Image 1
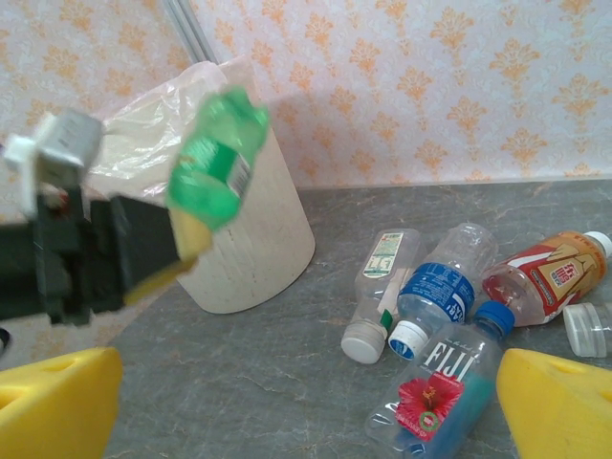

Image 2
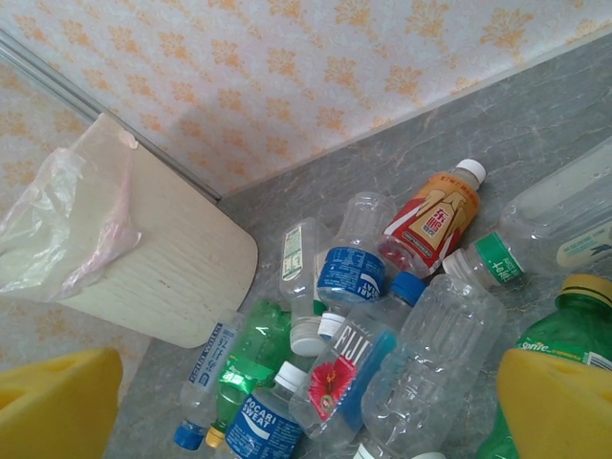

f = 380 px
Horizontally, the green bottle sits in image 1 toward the left.
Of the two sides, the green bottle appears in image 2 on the right.
